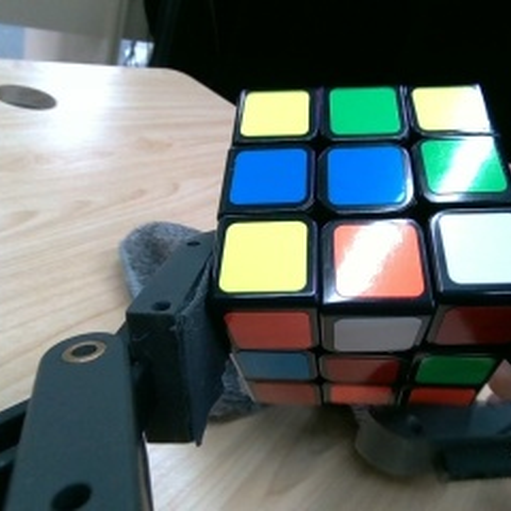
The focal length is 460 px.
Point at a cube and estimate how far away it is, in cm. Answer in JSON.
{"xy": [375, 203], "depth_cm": 8.8}
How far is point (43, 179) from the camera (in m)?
0.321
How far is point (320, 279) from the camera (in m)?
0.081
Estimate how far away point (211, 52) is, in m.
1.416
